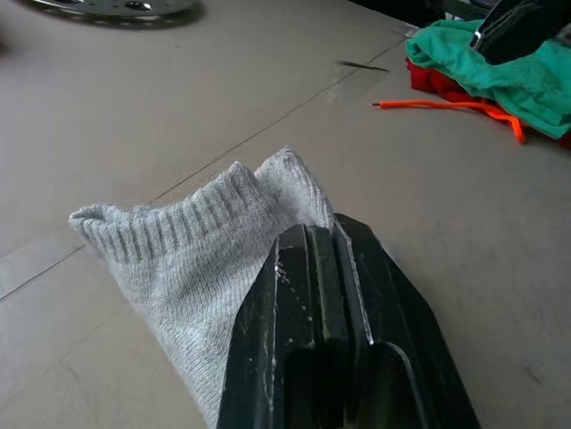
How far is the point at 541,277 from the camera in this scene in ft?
0.633

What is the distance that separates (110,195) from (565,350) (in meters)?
0.226

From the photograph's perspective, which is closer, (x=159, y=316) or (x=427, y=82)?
(x=159, y=316)

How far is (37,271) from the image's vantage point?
137mm

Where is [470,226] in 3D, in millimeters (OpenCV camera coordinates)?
(111, 7, 213)

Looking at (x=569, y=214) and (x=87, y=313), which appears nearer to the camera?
(x=87, y=313)

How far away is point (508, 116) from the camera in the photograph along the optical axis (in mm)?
346

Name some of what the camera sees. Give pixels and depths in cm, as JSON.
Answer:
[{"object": "cuff", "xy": [204, 225], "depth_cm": 10.6}]

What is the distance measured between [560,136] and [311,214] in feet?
1.128

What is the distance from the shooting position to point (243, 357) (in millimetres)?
58

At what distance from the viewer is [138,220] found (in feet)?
0.366

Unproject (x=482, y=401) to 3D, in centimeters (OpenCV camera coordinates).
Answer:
(7.8, 7.4, 14.0)

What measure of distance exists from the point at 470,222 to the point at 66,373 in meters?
0.215

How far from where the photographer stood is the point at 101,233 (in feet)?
0.393

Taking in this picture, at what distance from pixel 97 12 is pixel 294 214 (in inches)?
12.95

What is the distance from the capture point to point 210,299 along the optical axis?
0.106 meters

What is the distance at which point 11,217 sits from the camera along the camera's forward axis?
0.156 meters

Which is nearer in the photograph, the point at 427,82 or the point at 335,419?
the point at 335,419
